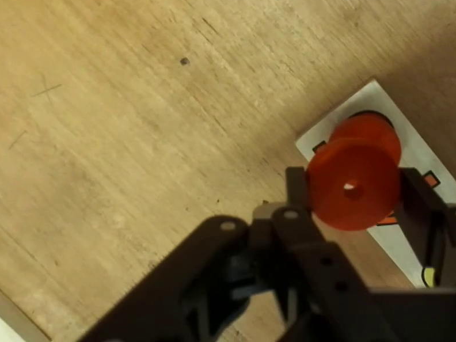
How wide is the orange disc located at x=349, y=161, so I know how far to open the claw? 35 mm
